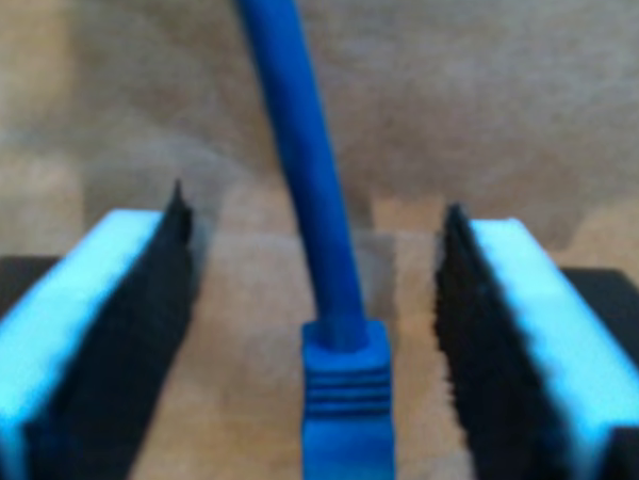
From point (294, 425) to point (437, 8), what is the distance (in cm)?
7.3

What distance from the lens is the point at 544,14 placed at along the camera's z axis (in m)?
0.088

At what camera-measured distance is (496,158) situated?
9.5 cm

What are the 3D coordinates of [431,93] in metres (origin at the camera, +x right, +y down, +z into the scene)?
(0.016, -0.021, 0.093)

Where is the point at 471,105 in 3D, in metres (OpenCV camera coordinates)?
(0.022, -0.019, 0.093)

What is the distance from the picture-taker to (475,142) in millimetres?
94

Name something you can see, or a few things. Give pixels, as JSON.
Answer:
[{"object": "blue cable", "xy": [300, 161]}]

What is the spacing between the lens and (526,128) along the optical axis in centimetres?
9.3

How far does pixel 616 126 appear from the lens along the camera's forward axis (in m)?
0.093

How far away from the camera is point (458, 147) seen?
0.095 m

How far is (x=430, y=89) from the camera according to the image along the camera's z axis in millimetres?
93

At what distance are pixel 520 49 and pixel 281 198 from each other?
4.1 cm

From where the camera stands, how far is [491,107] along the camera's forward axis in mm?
92

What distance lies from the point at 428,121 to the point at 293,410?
0.056 m
